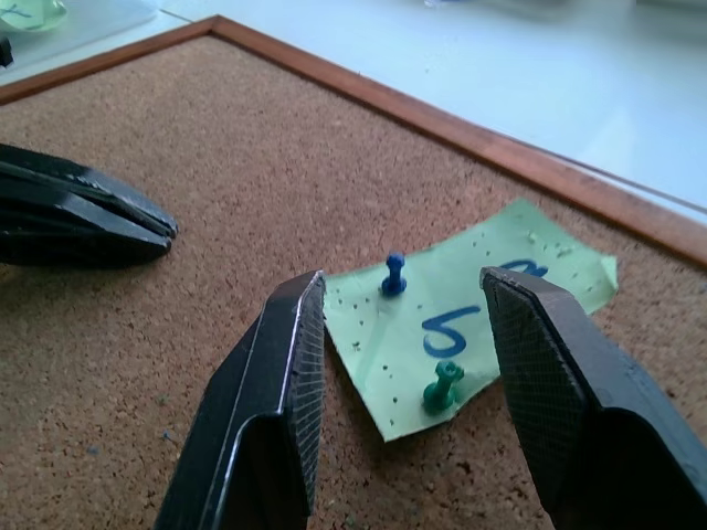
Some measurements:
depth reading for the green pushpin seen at (442, 388) ... 10 cm
depth reading for the green note seen at (464, 331) ... 12 cm
depth reading for the blue pushpin seen at (394, 274) ... 13 cm
depth reading for the spot at pixel (202, 178) ... 18 cm
